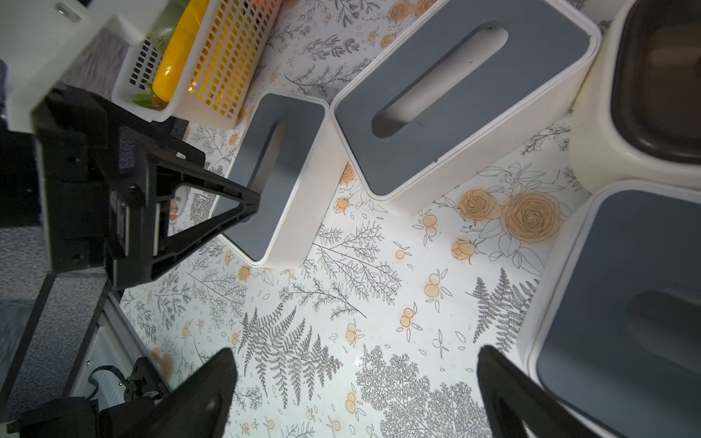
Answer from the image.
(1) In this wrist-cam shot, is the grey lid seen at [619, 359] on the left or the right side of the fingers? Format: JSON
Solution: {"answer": "right"}
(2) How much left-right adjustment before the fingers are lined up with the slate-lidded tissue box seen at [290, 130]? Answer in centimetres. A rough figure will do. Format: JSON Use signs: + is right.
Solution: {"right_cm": -7}
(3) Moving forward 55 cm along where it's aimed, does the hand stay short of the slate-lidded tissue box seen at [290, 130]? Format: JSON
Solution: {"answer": false}
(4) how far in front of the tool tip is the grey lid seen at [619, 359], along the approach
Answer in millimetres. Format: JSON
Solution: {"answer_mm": 19}
